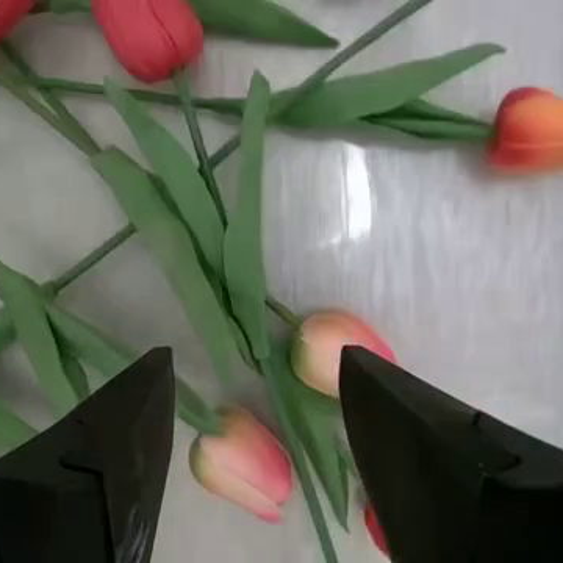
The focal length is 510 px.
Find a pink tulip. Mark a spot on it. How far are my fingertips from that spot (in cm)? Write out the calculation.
Where the fingertips would meet: pixel (260, 370), depth ≈ 10.9 cm
Pink tulip: pixel (240, 463), depth ≈ 19.8 cm
Ahead = object depth − fingertip depth = 19.8 − 10.9 = 8.9 cm
Right of the fingertips ≈ 0.1 cm
Down from the fingertips ≈ 5.2 cm
Total distance = √(ahead² + right² + down²) = √(8.9² + 0.1² + 5.2²) = 10.3 cm
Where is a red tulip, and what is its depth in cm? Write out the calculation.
Location: (152, 30)
Edges: (107, 41), (202, 41)
Apparent span = 202 − 107 = 95 px
Actual span ≈ 3.6 cm
Depth = focal length × actual span / apparent span = 510 × 3.6 / 95 = 19.3 cm
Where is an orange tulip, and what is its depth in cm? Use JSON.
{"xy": [559, 133], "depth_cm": 18.0}
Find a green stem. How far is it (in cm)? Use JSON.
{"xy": [180, 80], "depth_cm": 20.4}
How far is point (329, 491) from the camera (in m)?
0.218
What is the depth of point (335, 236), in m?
0.218
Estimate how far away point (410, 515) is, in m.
0.075
